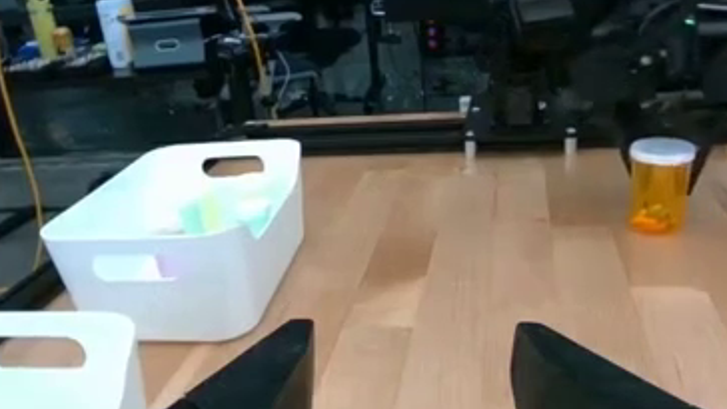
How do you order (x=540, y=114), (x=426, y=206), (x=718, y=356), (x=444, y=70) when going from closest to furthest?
(x=718, y=356) → (x=426, y=206) → (x=540, y=114) → (x=444, y=70)

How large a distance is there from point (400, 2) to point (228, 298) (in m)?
0.901

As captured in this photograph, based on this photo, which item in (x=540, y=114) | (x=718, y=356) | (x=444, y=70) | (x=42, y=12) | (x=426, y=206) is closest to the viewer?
(x=718, y=356)

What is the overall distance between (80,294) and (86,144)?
10.617ft

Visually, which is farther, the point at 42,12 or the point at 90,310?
the point at 42,12

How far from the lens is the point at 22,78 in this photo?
83.59 inches

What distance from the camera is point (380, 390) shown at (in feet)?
1.215

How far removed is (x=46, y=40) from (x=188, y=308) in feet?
7.442

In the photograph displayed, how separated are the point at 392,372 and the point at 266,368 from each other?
1.023 feet

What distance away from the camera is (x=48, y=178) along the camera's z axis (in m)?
3.317

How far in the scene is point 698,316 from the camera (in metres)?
0.408

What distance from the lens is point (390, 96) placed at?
9.930 feet

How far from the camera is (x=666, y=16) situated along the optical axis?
0.490m

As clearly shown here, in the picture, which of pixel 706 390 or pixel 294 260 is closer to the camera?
pixel 706 390

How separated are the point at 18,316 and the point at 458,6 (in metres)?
0.994

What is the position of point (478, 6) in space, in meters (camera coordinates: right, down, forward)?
(0.200, -0.344, 1.151)

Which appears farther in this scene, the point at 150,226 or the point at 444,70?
the point at 444,70

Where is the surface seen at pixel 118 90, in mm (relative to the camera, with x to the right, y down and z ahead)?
(-794, -367, 2112)

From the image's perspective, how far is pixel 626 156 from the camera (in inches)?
21.97

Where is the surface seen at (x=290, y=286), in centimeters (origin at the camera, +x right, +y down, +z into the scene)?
(-5.6, 6.3, 49.5)

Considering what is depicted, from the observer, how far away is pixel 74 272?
413 millimetres

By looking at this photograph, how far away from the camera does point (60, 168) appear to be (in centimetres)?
342.2

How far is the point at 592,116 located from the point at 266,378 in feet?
1.762
